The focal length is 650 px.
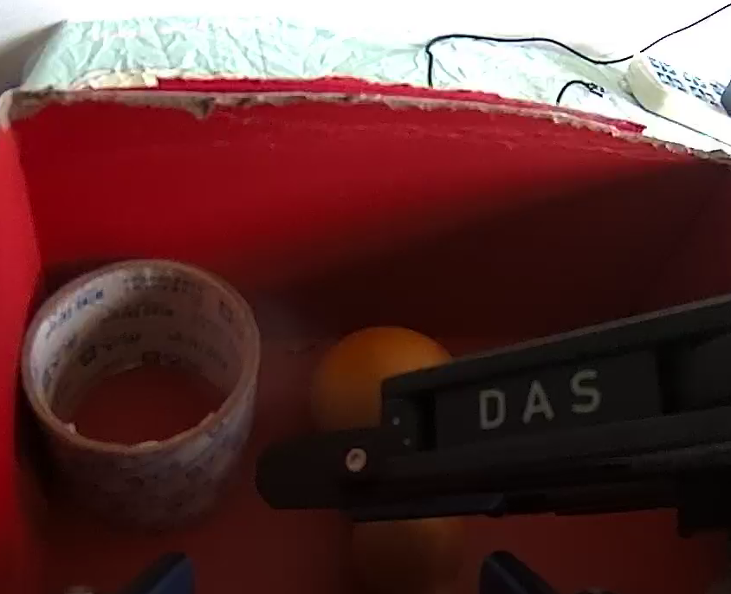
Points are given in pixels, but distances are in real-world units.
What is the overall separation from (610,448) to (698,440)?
0.01 metres

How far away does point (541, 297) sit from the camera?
292 mm

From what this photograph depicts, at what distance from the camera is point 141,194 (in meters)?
0.21

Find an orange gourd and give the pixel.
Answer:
[378,371]

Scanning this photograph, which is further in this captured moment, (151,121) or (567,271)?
(567,271)

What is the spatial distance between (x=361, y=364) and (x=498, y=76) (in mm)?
422

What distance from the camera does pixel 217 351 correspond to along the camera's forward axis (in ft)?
0.79

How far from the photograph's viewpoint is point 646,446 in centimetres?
7.4

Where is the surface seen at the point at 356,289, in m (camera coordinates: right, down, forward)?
(-0.004, -0.003, 0.265)

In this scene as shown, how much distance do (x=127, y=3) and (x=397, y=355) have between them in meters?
0.47

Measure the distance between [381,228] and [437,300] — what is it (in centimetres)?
5.1

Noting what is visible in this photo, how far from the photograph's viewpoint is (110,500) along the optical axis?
18.9cm

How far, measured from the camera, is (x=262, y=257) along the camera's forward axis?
24.3 cm

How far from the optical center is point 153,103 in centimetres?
18.6

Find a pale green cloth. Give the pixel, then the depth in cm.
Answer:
(239, 50), 49.5 cm

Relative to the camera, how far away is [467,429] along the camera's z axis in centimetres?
9.4

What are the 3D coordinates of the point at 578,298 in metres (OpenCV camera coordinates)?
(0.102, -0.002, 0.297)

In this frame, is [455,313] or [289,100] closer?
[289,100]

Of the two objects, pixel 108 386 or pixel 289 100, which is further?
pixel 108 386
